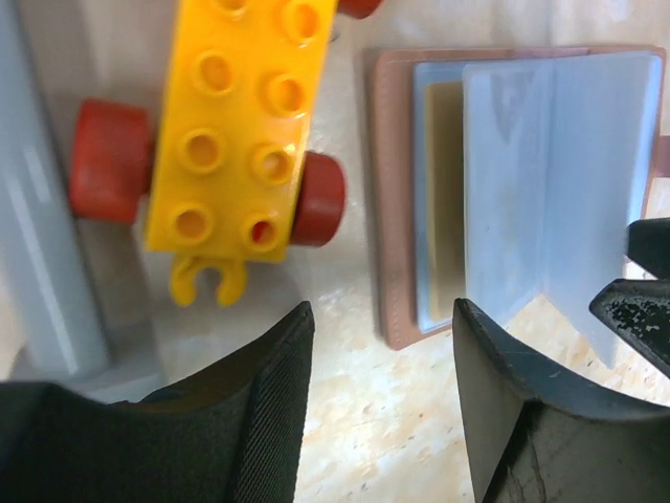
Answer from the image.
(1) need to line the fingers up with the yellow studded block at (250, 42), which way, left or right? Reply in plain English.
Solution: Relative to my fingers, the yellow studded block at (250, 42) is on my left.
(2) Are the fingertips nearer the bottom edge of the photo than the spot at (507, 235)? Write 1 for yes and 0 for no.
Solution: 1.
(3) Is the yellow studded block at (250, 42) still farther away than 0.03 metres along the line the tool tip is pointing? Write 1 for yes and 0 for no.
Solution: 0
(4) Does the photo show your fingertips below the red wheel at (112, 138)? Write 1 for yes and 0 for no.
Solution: 1.
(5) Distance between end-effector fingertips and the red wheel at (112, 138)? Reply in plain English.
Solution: The distance from the fingertips to the red wheel at (112, 138) is 0.091 metres.
